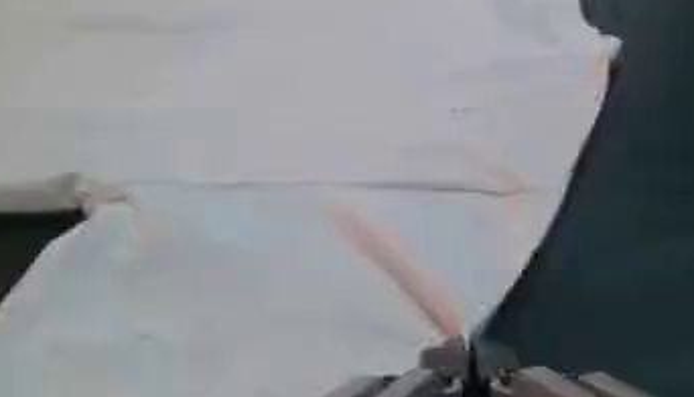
Can you tell if the surface at x=199, y=41 is more than 630 millimeters away from the camera?
No

Can you tell if the surface at x=445, y=11 is more than 160 millimeters away from the camera?
Yes

Can you tell if the surface at x=654, y=122 is more than 600 millimeters away from the camera?
No

Can you tell if the surface at x=544, y=250 is more than 600 millimeters away from the camera?
No

Can you tell if the surface at x=692, y=27 is more than 700 millimeters away from the camera?
No

Can you tell if the surface at x=315, y=21 is more than 170 millimeters away from the camera?
Yes

Can you tell if the surface at x=19, y=65 is more than 280 millimeters away from the camera?
Yes

